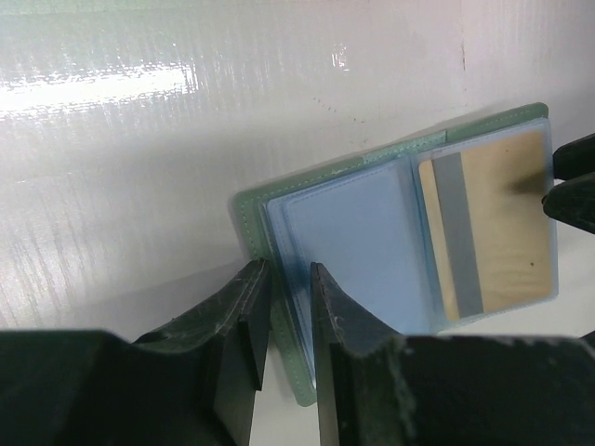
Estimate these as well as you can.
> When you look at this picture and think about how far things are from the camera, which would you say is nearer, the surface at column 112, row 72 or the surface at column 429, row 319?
The surface at column 112, row 72
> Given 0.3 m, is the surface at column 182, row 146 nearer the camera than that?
Yes
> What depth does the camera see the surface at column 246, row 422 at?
~0.095 m
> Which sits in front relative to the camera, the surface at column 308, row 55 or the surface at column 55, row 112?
The surface at column 55, row 112
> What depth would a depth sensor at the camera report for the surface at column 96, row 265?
~0.129 m
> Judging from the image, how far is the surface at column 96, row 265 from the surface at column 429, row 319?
~0.153 m
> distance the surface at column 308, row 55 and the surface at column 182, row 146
~0.060 m
